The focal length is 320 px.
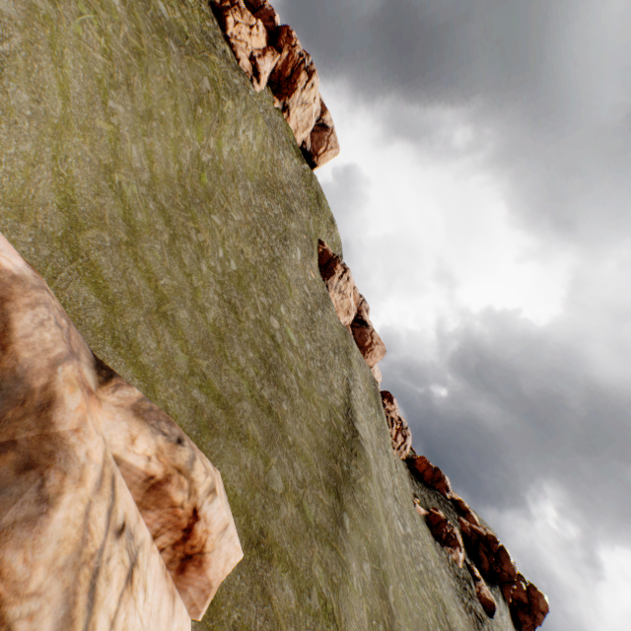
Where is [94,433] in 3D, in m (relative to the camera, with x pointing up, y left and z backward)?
(-2.15, 4.04, -5.77)

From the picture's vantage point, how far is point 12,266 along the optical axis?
516 cm

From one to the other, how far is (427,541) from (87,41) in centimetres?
5377

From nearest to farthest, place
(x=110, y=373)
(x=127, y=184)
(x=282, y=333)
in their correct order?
(x=110, y=373) < (x=127, y=184) < (x=282, y=333)

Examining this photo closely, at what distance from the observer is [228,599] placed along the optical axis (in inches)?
371

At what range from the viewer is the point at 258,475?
14.0 m

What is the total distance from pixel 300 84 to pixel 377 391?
5948cm

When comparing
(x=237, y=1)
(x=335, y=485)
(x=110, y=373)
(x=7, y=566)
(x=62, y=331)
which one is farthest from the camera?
(x=237, y=1)

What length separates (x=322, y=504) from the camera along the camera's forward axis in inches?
682

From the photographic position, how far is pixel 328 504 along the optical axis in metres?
17.8

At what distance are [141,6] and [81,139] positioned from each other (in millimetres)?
12366

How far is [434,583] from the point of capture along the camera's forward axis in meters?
32.0

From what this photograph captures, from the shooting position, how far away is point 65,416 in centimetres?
530

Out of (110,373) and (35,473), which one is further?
(110,373)

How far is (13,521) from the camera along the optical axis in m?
3.81

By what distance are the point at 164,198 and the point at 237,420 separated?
1242 centimetres

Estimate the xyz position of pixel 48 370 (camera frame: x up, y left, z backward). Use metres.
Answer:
(-0.90, 4.40, -5.21)

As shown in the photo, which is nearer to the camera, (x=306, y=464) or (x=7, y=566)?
(x=7, y=566)

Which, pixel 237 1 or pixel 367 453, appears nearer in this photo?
pixel 367 453

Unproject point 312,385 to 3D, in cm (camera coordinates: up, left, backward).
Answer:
(-590, 29, -2642)

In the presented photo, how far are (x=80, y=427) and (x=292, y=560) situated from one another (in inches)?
439

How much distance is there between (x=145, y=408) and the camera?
7590mm

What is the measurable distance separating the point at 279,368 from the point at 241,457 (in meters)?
9.15
